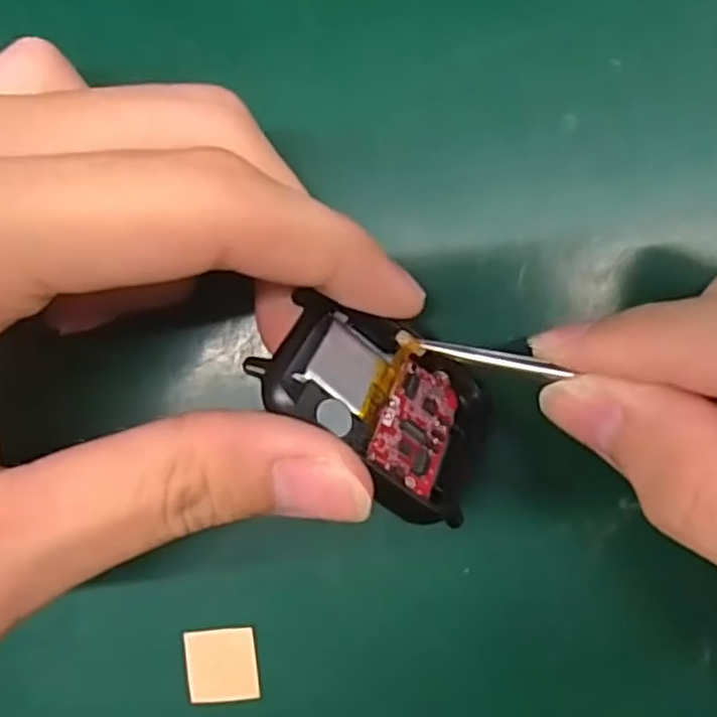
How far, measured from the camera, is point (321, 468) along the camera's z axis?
0.12 meters

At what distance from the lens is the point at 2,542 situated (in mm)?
104

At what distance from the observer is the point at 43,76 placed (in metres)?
0.14

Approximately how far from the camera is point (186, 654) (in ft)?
0.51

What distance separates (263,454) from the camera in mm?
114

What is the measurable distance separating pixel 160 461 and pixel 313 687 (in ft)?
0.24

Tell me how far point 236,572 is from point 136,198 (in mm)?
87

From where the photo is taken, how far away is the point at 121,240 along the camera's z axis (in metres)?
0.10

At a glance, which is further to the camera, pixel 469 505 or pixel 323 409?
pixel 469 505

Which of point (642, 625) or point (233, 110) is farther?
point (642, 625)

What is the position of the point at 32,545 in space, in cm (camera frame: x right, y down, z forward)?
(-4.9, 2.8, 10.5)

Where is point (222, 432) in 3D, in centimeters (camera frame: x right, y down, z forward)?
(-2.2, 1.2, 11.4)

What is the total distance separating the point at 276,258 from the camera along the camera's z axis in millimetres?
116

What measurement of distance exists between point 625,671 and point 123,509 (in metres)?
0.11

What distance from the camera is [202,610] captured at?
154mm

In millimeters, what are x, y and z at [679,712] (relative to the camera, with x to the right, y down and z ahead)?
(68, 75, 149)

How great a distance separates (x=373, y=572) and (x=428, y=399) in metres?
0.04

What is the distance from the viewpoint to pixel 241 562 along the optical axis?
0.15 m

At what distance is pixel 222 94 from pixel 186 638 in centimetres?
11.2

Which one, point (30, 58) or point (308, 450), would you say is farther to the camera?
point (30, 58)

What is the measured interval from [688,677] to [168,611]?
0.365 ft
